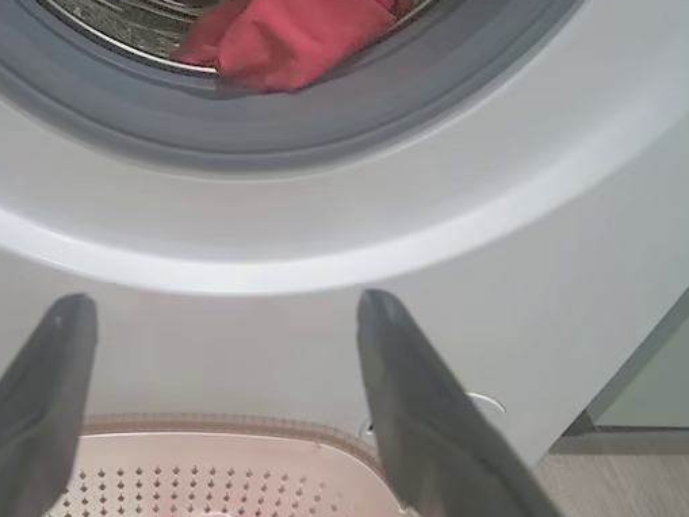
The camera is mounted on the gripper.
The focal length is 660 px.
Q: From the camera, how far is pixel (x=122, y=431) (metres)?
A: 0.420
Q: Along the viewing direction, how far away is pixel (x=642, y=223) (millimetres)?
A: 407
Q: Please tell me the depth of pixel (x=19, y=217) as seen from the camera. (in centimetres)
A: 36.3
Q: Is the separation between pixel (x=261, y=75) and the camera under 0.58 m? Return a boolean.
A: True
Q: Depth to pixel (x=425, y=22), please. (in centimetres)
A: 34.7
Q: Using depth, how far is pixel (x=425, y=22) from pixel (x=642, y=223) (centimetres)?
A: 17.4
